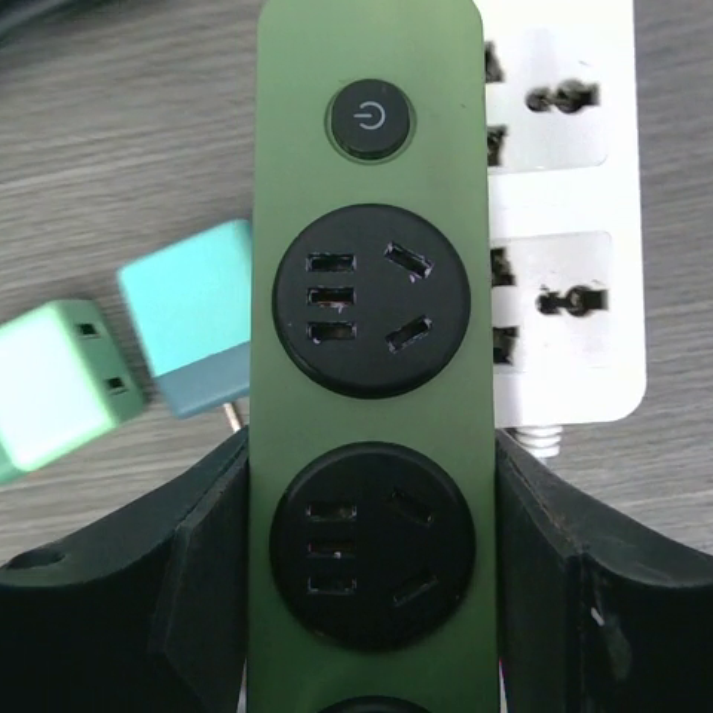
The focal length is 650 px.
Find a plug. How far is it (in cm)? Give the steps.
Pixel: (36, 389)
Edge pixels: (2, 326), (67, 452)
Size in pixels = sqrt((67 - 2)^2 + (452 - 326)^2) = 142 px
True size: about 3.9 cm
Depth = focal length * true size / size in pixels = 650 * 3.9 / 142 = 17.9 cm
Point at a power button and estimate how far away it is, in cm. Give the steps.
Pixel: (372, 104)
Edge pixels: (330, 119), (410, 119)
Size in pixels = 410 - 330 = 80 px
True size: about 1.5 cm
Depth = focal length * true size / size in pixels = 650 * 1.5 / 80 = 12.2 cm
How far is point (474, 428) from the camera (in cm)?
11.3
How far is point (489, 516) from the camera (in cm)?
11.2
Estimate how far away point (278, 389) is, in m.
0.111
